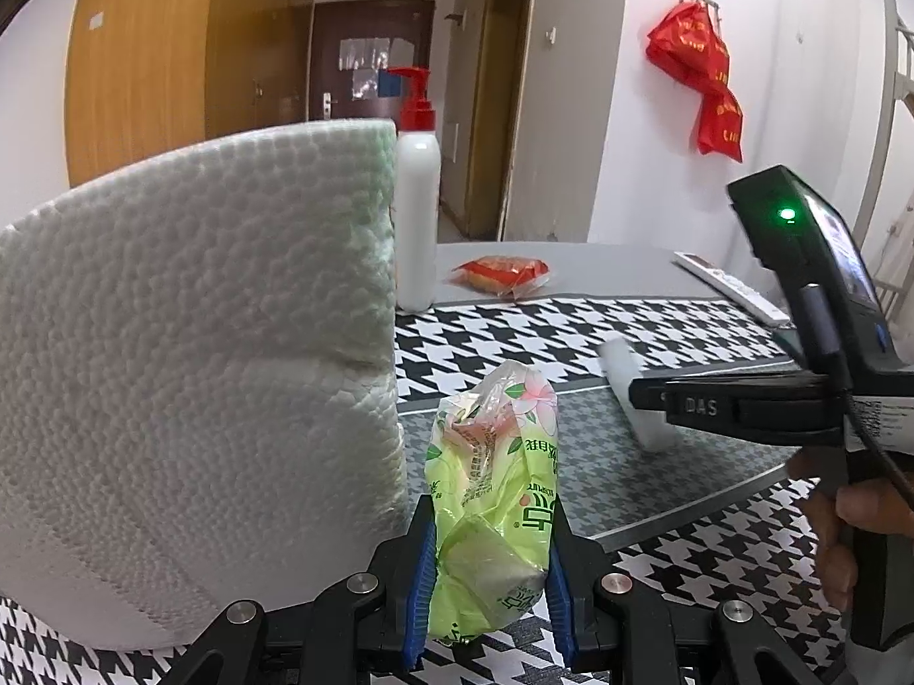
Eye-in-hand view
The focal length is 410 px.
- If I drag the green plastic tissue pack straight toward the big white styrofoam block located at <177, 431>, which way does it move in the image, right or left?
- Left
- Packing a shelf left to right in the order shown in the photo, does the big white styrofoam block located at <177, 431> go in before or after the green plastic tissue pack?
- Before
- In a depth map from this camera where larger values mean farther, would the big white styrofoam block located at <177, 431> have a larger value than the green plastic tissue pack?
- No
- In a depth map from this camera where larger values mean farther, would the green plastic tissue pack have a smaller value than the big white styrofoam block located at <177, 431>?
- No
